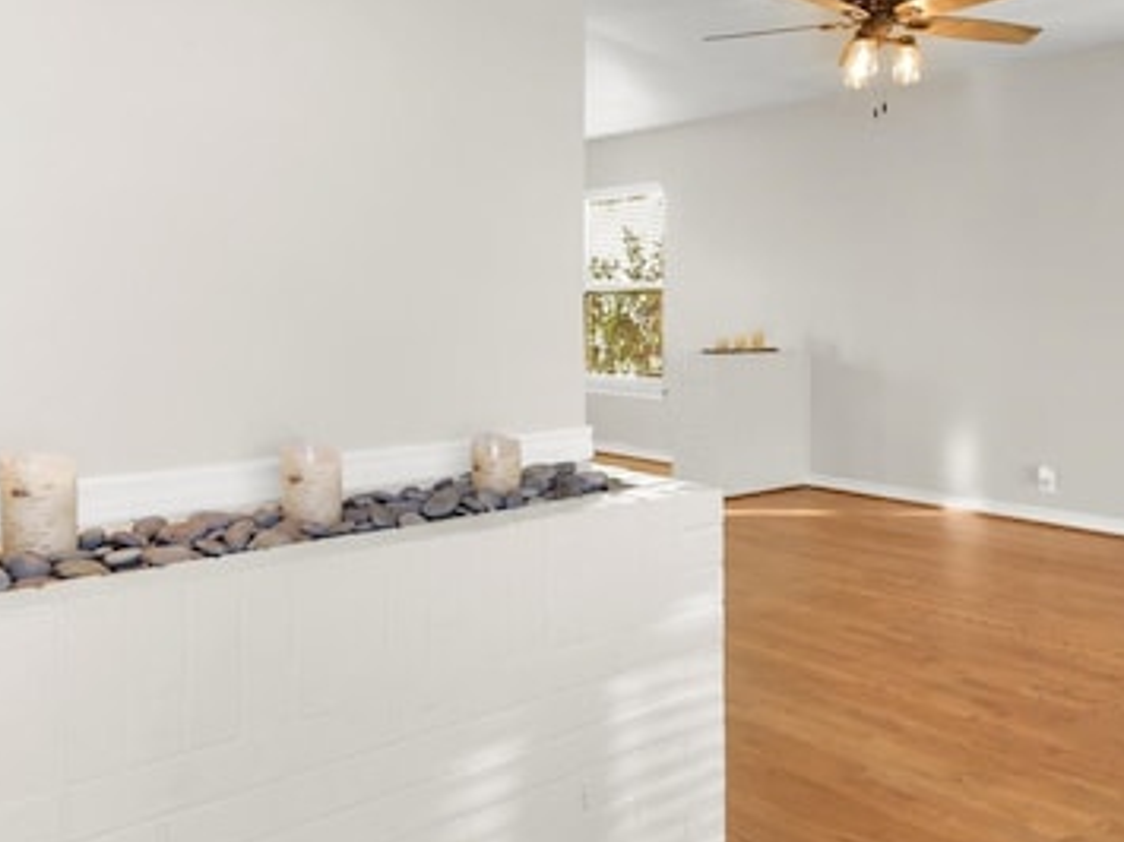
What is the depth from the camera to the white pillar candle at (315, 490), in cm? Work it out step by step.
Edges: (311, 443), (311, 527)
True size across the view: about 14.5 cm
Apparent size = 527 - 443 = 84 px
Focal length: about 1070 px
Distance from the camera = focal length * true size / apparent size = 1070 * 14.5 / 84 = 184.7 cm
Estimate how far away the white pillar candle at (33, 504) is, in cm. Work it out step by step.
Edges: (37, 452), (37, 557)
True size across the view: about 15.4 cm
Apparent size = 557 - 452 = 105 px
Distance from the camera = focal length * true size / apparent size = 1070 * 15.4 / 105 = 156.9 cm
